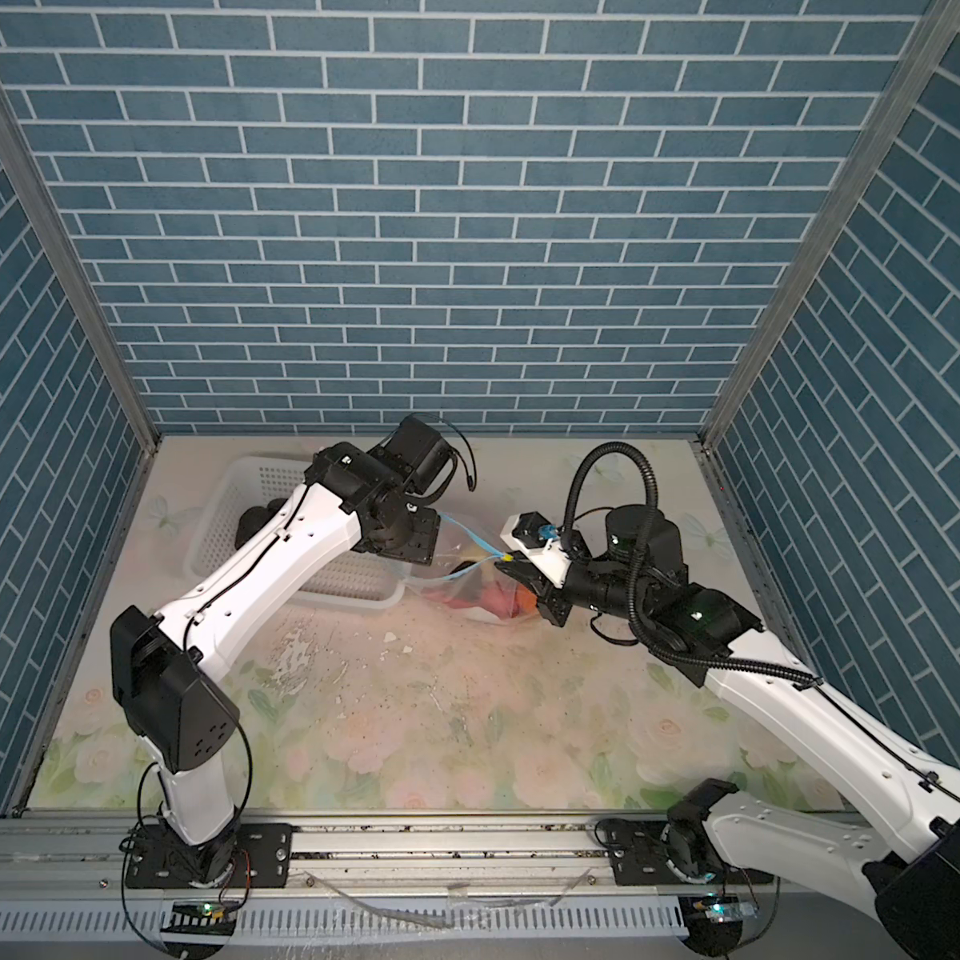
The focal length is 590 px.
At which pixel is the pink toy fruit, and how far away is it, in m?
(502, 596), 0.791 m
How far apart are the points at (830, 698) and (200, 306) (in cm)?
102.5
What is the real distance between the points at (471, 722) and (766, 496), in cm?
69.9
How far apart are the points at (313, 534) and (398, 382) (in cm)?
70.3
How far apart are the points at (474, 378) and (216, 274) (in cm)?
50.0
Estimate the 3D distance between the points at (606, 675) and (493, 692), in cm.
18.0
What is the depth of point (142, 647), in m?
0.483
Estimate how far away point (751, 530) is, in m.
1.146
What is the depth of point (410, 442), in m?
0.610
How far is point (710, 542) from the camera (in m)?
1.078
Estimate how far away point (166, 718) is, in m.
0.450
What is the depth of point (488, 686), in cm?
90.2
